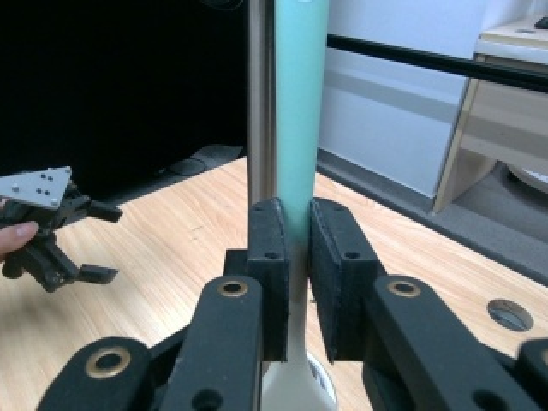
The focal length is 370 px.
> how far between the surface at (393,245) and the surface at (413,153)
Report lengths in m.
Approximately 1.132m.
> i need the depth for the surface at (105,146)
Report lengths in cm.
The camera is 134.3cm from the surface at (105,146).
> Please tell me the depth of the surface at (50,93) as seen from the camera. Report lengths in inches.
It's roughly 44.7in from the lens.
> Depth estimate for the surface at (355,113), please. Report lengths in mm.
The depth is 1709mm.
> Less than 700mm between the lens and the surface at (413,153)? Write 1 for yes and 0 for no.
0
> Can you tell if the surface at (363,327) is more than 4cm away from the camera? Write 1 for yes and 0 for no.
1
